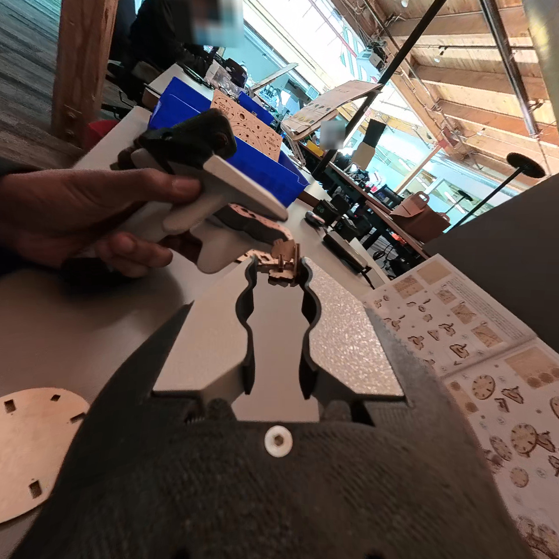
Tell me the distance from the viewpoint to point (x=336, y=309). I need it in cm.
9.2 cm

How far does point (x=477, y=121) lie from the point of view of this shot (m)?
4.814 m

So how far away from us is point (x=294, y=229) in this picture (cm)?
55.4 cm

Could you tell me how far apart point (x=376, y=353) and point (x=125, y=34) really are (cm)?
246.8 cm

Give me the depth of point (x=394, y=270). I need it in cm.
222.2 cm

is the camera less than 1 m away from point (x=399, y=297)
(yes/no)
Yes

